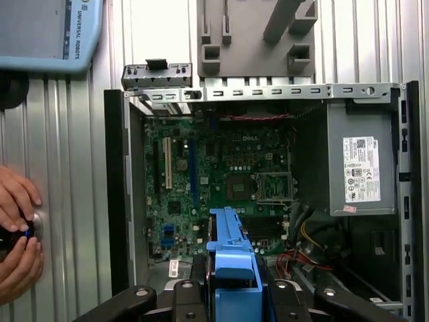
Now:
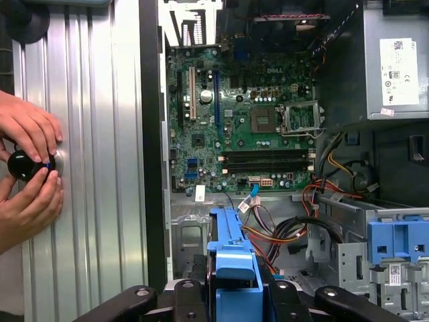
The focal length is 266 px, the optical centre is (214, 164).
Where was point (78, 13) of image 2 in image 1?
[56, 79]
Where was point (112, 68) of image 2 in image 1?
[91, 133]
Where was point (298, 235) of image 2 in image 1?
hidden
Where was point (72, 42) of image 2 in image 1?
[51, 108]
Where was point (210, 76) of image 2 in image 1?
[185, 146]
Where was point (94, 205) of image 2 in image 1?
[74, 268]
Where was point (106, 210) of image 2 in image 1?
[86, 272]
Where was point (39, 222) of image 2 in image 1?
[19, 289]
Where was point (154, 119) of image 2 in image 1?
[120, 222]
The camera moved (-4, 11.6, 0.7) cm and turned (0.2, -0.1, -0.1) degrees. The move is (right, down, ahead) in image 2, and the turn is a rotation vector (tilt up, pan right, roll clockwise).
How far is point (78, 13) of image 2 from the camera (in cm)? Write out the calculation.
Same point in image 1: (56, 79)
Lens distortion: small
Without the rotation = (56, 79) rotated by (-0.2, 0.1, 0.1) degrees = (57, 80)
Shift in y = 80 - 13 = 67 px
Pixels from centre = 80 - 164 = -84 px
Depth = (focal length * move down - pixels from centre * move ahead) / shift = (266 * 11.6 - (-84) * 0.7) / 67 = (3085.6 - (-58.8)) / 67 = 3144.4 / 67 = 46.9 cm
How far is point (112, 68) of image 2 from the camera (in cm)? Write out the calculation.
Same point in image 1: (91, 133)
Lens distortion: small
Without the rotation = (91, 133) rotated by (-0.2, 0.1, 0.1) degrees = (92, 134)
Shift in y = 134 - 68 = 66 px
Pixels from centre = 134 - 164 = -30 px
Depth = (focal length * move down - pixels from centre * move ahead) / shift = (266 * 11.6 - (-30) * 0.7) / 66 = (3085.6 - (-21)) / 66 = 3106.6 / 66 = 47.1 cm
